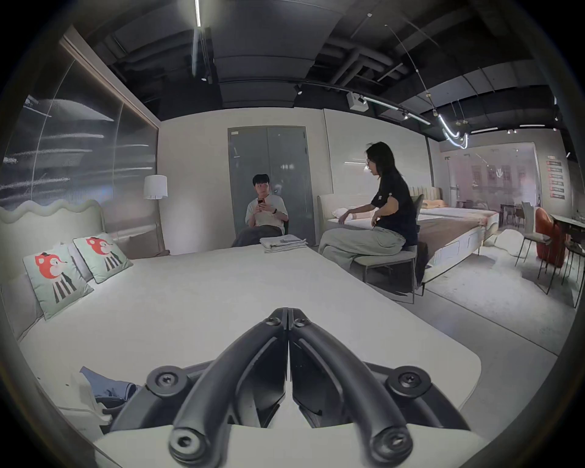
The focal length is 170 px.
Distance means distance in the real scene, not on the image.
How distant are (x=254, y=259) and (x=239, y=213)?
202.2cm

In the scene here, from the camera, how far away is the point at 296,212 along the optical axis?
122.69 inches

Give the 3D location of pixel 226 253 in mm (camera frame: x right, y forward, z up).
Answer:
(-480, 1204, -135)

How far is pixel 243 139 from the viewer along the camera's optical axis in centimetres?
268.5

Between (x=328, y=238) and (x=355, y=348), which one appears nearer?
(x=355, y=348)

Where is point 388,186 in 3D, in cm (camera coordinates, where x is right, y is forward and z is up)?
(64.9, 102.1, 32.9)

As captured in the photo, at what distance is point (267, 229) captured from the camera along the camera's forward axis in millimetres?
1779

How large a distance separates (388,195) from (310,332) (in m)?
1.195

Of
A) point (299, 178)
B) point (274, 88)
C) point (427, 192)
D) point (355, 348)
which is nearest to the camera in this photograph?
point (355, 348)

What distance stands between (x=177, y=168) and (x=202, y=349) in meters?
3.140

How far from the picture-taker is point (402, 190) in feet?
3.196

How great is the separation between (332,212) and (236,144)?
6.841 feet

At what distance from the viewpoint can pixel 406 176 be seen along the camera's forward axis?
3.596 m

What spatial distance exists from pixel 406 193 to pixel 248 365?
1.252 metres

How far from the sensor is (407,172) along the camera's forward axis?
358.3cm

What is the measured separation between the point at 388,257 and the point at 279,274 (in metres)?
0.731

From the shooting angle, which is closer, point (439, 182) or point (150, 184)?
point (150, 184)

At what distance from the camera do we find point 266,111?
8.785 feet

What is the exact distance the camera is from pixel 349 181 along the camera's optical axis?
324.9 cm

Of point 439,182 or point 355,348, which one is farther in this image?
point 439,182

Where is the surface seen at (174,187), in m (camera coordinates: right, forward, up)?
(-2.040, 2.483, 0.826)

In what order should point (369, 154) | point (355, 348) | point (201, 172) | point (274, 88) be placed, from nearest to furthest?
point (355, 348) → point (369, 154) → point (274, 88) → point (201, 172)

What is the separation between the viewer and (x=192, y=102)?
2293mm
